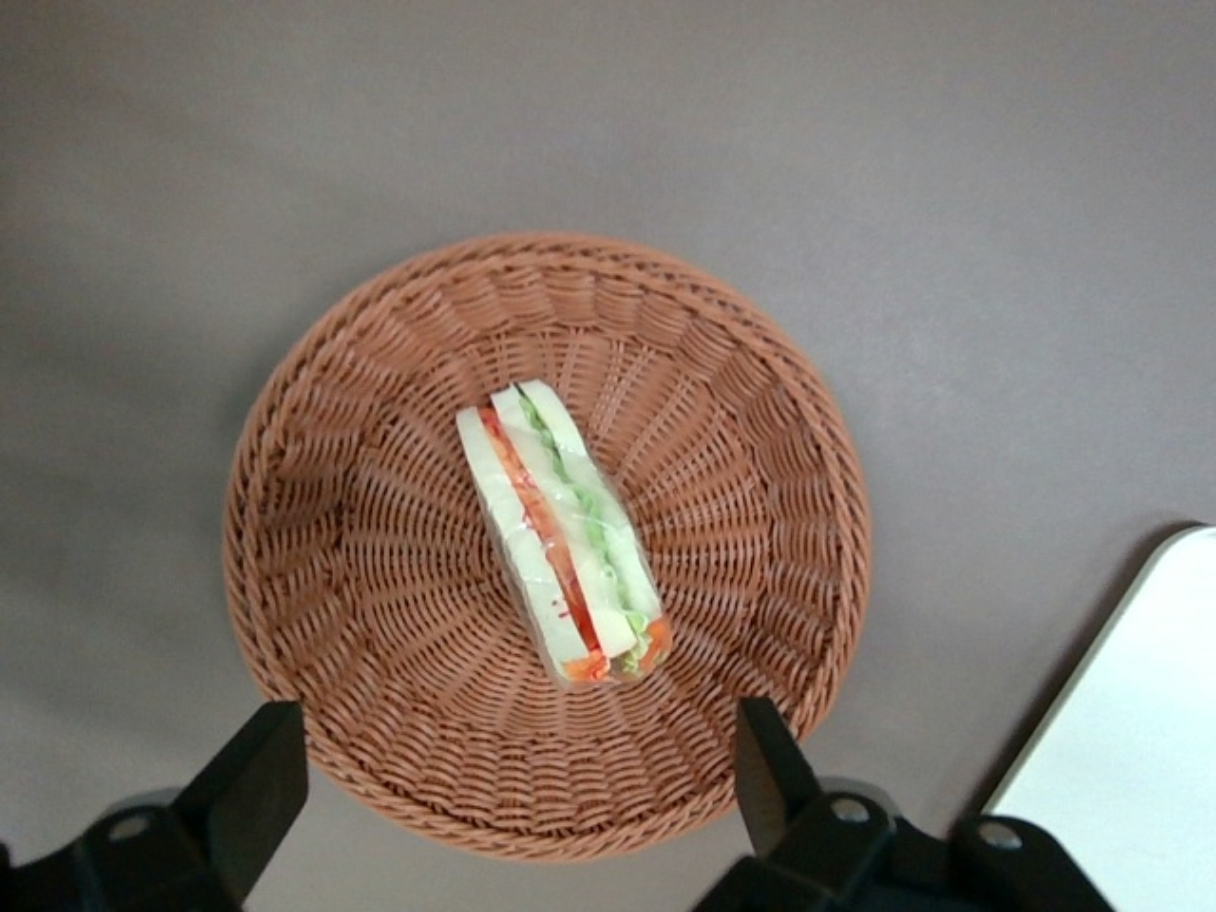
**At what distance from the camera does the tray appear?
[A] 0.406 meters
[B] 0.136 meters
[C] 0.235 meters
[D] 0.701 meters**
[A] 0.406 meters

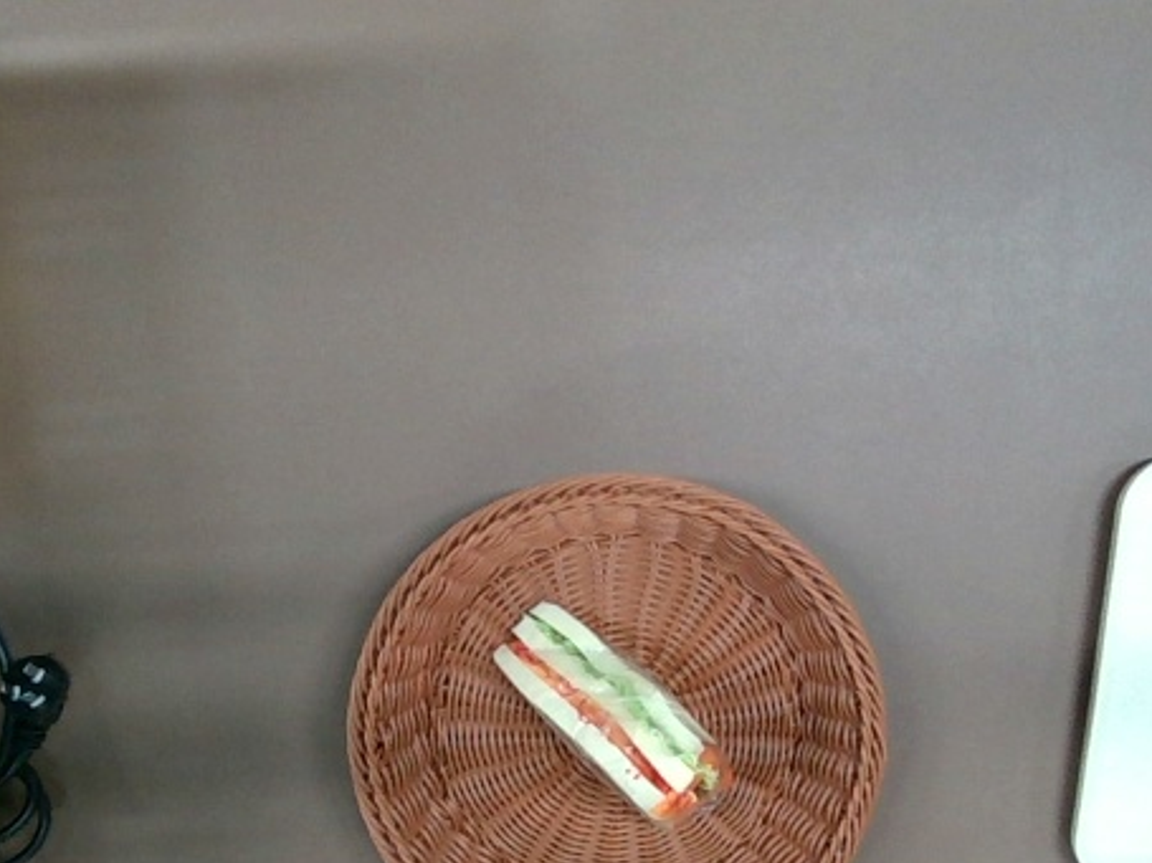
**At what distance from the camera does the sandwich appear?
[A] 0.751 meters
[B] 0.487 meters**
[B] 0.487 meters

